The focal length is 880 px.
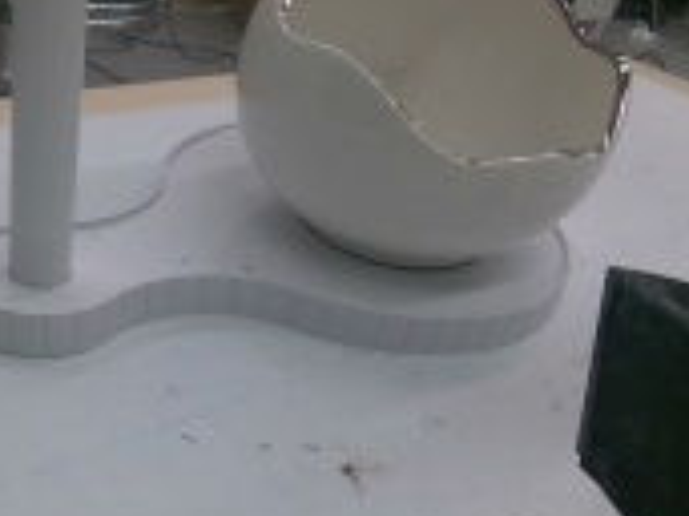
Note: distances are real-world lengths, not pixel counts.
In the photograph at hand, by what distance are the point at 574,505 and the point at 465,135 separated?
6.81 inches

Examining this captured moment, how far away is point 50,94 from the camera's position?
241 mm

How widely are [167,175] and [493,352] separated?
0.146m

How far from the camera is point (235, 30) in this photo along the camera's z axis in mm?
2730

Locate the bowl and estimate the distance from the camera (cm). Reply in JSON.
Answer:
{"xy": [433, 94], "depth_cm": 38.9}

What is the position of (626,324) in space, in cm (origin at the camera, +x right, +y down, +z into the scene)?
(3.1, 0.8, 10.5)

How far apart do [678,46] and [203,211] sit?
363.9 centimetres

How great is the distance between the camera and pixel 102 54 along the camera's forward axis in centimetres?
231.6

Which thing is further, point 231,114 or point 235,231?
point 231,114

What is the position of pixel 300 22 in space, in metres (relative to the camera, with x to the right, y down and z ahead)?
(-0.018, -0.089, 0.340)

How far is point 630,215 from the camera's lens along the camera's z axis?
459 mm

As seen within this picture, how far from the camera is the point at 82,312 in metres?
0.263

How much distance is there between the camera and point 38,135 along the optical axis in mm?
246

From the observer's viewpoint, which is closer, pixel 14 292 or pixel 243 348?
pixel 14 292

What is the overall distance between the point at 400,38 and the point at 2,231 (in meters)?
0.181

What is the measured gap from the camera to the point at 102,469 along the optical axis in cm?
22.5

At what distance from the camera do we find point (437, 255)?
0.313 metres

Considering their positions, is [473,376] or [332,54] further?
[473,376]
